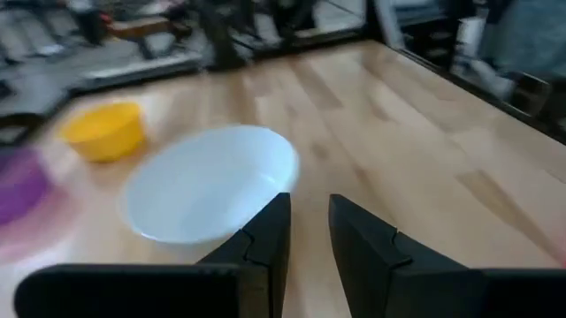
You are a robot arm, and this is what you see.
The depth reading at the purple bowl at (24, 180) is thirteen inches.
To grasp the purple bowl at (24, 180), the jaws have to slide left.
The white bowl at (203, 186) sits thirteen inches from the camera.
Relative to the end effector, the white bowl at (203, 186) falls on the left.
